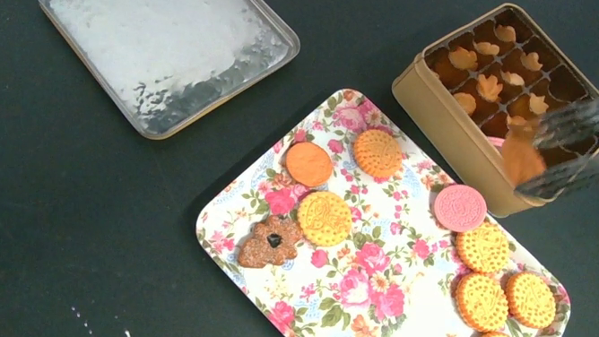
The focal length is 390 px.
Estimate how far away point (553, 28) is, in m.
0.541
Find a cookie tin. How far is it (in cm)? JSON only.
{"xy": [177, 38], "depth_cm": 37.1}
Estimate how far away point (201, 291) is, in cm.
29.1
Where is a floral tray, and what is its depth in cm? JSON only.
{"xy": [357, 302], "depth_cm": 31.5}
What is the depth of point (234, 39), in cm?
38.6
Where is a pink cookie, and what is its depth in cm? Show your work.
Position in the image: (460, 203)
Edge pixels: (433, 208), (486, 208)
Size in pixels = 486 - 433 = 53 px
True size ≈ 5.1 cm
Distance from the camera = focal length * true size / size in pixels = 390 * 5.1 / 53 = 37.5 cm
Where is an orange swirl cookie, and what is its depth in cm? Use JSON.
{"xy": [529, 293], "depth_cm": 34.9}
